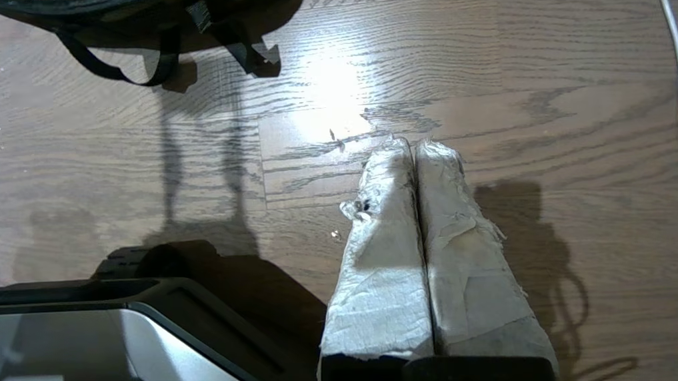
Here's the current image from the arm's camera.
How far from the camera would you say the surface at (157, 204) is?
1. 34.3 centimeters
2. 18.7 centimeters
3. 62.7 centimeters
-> 3.
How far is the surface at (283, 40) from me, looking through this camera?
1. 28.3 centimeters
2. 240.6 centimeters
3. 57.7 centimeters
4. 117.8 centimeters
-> 3.
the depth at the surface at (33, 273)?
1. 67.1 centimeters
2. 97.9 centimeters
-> 1.
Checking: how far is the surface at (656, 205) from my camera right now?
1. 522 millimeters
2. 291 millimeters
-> 1.
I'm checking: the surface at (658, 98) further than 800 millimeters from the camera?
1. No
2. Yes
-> 1.
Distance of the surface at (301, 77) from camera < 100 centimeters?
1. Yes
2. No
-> 1.
